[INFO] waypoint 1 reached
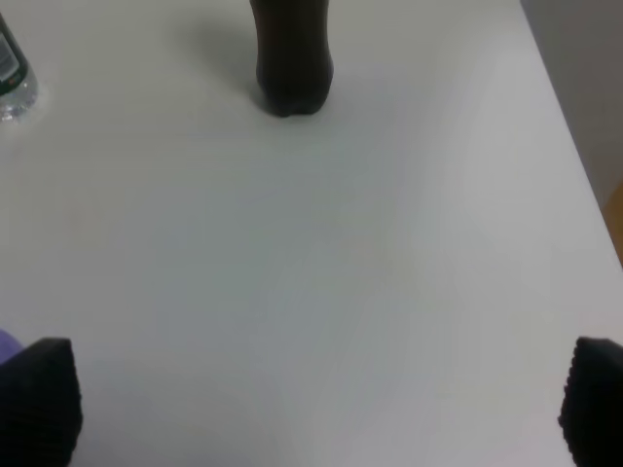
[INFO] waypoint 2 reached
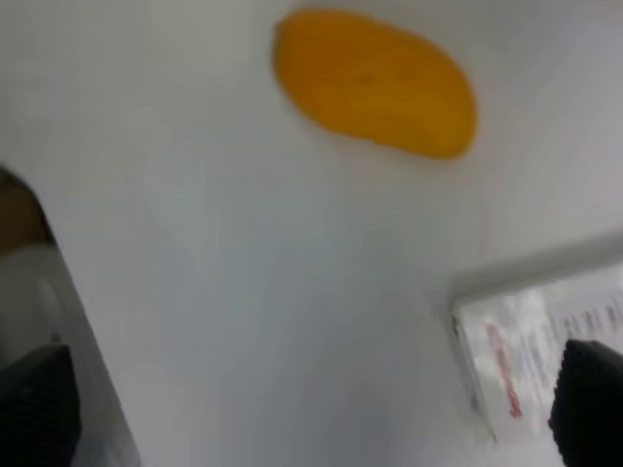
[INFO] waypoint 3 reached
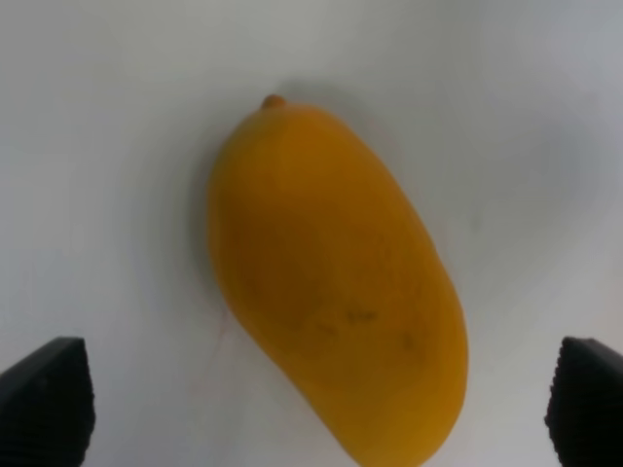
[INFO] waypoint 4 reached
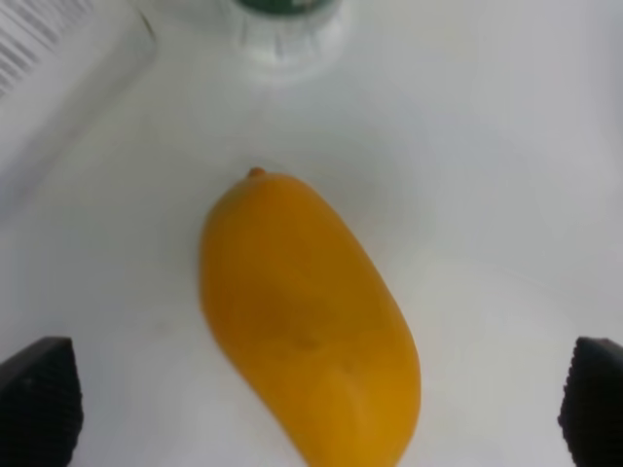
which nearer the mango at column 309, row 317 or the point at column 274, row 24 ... the mango at column 309, row 317
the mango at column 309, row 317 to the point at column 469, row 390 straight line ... 9.6 centimetres
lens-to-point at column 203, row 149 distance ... 26.3 centimetres
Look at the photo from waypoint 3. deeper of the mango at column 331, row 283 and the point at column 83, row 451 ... the mango at column 331, row 283
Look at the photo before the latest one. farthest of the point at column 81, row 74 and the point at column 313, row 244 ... the point at column 81, row 74
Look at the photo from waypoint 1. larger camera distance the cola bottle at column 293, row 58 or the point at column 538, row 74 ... the point at column 538, row 74
